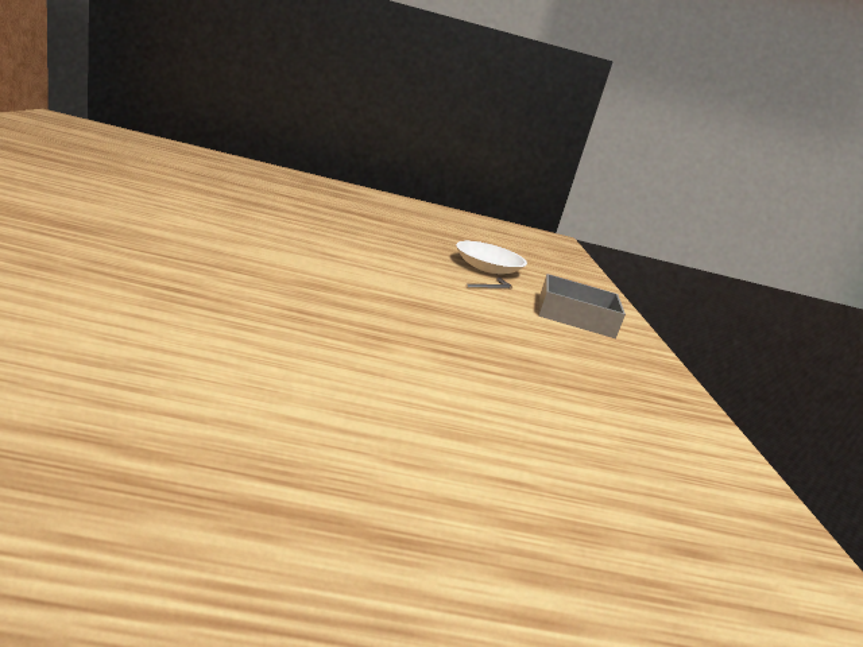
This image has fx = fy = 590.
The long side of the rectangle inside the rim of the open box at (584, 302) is 2.7 inches.
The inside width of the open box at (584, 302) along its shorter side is 2.3 inches.
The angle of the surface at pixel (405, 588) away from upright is 90°.
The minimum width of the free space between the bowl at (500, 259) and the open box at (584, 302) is 1.5 inches.
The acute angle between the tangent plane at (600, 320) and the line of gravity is 0°.
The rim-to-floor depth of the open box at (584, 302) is 0.9 inches.
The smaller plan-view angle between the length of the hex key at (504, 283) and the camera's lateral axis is 32°.
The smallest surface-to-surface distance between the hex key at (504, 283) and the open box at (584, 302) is 1.1 inches.
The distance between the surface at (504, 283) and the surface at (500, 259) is 3.1 inches.
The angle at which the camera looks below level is 22°.
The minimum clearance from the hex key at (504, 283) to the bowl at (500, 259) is 0.3 inches.
